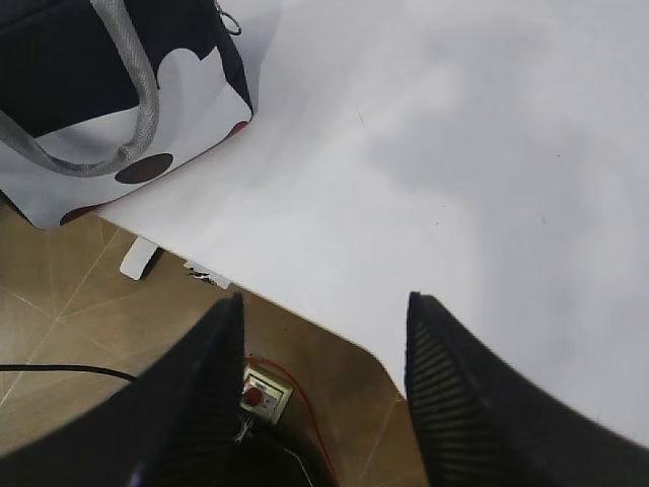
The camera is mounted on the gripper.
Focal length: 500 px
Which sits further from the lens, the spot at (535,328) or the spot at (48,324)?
spot at (48,324)

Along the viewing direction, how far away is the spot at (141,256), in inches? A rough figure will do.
53

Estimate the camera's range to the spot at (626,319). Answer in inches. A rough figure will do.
16

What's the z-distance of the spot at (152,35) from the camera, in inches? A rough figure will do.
14

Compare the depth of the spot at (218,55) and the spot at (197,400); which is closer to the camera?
spot at (197,400)

